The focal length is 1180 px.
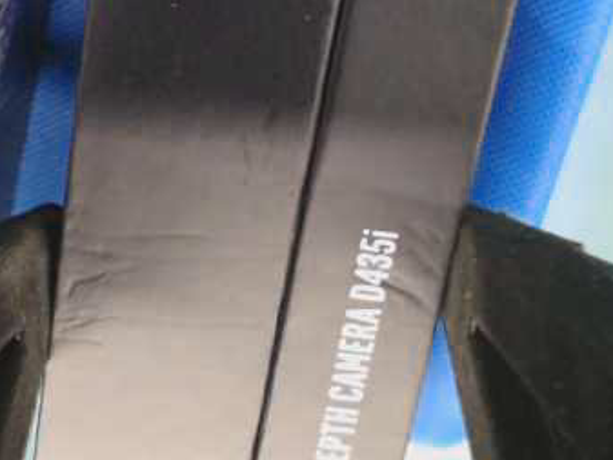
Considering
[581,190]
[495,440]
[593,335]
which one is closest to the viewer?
[593,335]

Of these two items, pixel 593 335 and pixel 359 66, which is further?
pixel 359 66

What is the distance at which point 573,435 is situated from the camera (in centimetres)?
11.3

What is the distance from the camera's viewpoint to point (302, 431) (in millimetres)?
157

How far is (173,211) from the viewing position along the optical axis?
0.14 metres

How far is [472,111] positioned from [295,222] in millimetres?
25

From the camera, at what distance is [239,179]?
0.14 m

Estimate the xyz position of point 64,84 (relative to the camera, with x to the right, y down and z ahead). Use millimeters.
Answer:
(-49, -30, 238)

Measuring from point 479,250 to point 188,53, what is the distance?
0.04m

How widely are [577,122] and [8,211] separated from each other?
11.6 cm

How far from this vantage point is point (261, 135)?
0.14 metres

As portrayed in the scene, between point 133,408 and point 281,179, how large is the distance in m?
0.04

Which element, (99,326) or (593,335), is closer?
(593,335)

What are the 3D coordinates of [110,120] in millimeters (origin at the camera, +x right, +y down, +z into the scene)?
(-23, -13, 137)

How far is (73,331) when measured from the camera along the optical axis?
14.7cm

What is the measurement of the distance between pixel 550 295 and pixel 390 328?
0.116 feet

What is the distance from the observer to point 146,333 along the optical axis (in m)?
0.15

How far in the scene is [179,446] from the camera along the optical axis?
0.515ft

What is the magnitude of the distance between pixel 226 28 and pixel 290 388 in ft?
0.16

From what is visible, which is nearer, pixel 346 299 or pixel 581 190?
pixel 346 299

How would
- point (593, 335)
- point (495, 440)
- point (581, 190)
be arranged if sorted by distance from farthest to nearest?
point (581, 190)
point (495, 440)
point (593, 335)

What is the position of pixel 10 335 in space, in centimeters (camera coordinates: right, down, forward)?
(-3.5, 1.2, 13.7)

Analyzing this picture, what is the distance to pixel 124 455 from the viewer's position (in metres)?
0.16
